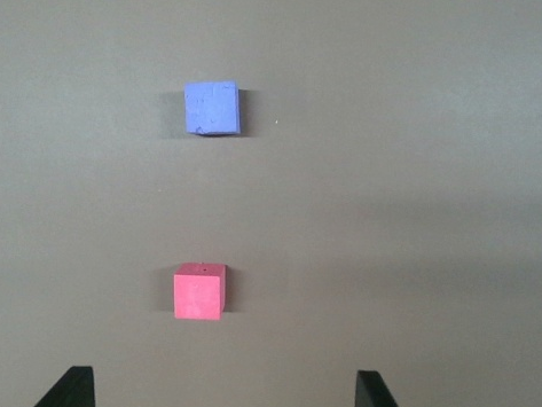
Q: How far from the camera would you say point x=460, y=110 is? (Unit: mm)
A: 591
Q: Camera distance of point x=142, y=63? (Unit: mm)
A: 589
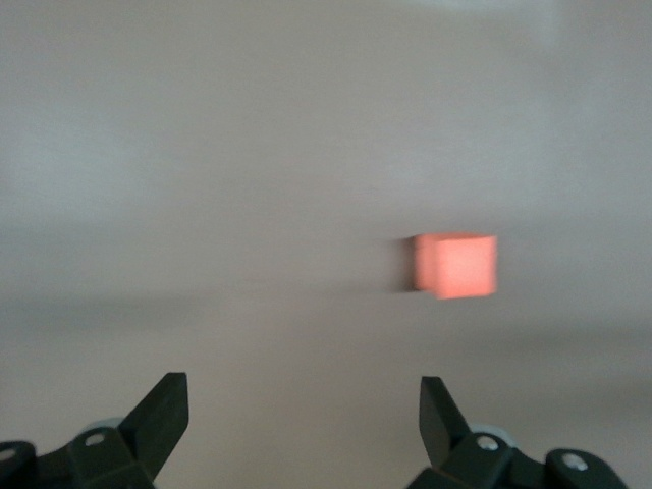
Q: How far from the camera would you say point x=198, y=433 is? (Unit: mm)
A: 451
Q: Camera distance of point x=152, y=201? (Unit: mm)
A: 413
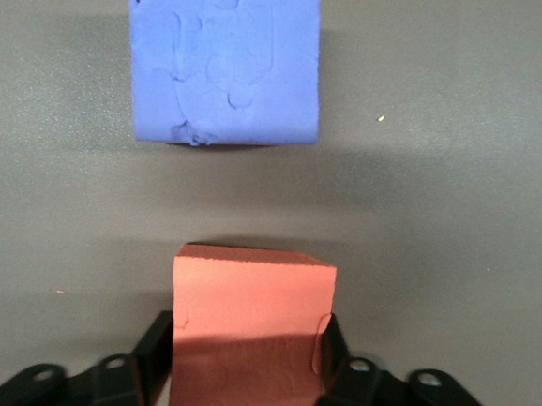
Q: How far from the camera would you say point x=144, y=338 is? (Unit: mm)
A: 131
Q: Camera distance of point x=283, y=323? (Unit: mm)
A: 140
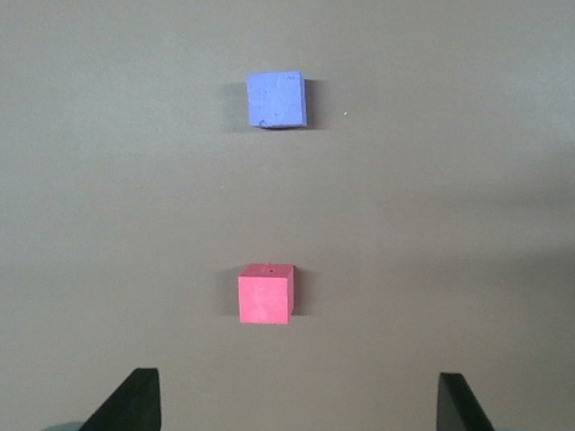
Q: How far from the camera would you say point x=379, y=150 is? (Unit: mm)
A: 588
Q: Camera distance of point x=122, y=208? (Unit: mm)
A: 644
